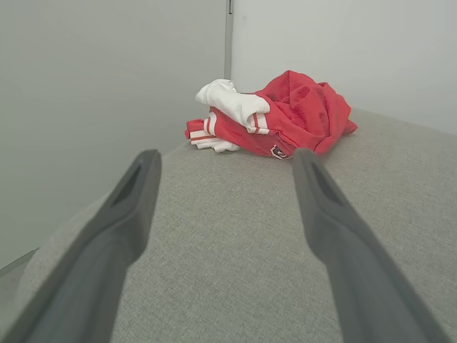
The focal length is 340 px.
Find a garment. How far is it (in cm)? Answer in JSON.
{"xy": [278, 120], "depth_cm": 38.1}
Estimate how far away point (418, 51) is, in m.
0.671
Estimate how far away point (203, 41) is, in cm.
82.7
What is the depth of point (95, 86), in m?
0.620
